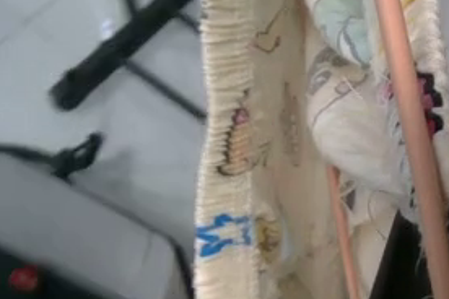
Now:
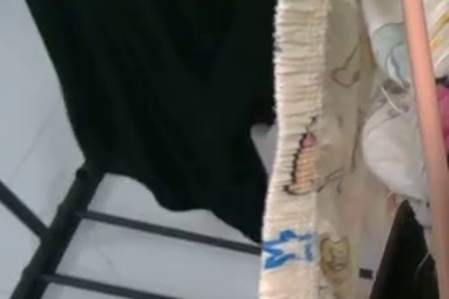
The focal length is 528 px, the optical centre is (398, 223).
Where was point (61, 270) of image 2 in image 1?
[136, 58]
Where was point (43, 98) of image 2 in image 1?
out of view
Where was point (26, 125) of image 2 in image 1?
out of view
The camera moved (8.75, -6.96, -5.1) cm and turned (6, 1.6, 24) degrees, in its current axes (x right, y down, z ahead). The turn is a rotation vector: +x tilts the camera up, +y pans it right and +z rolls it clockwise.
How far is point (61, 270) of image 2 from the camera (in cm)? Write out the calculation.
In image 1: (136, 58)
Lens distortion: too large to triangulate
Depth ≈ 103.9 cm
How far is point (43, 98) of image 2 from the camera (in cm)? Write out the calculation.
In image 1: out of view, so can't triangulate
Depth ≈ 120.6 cm
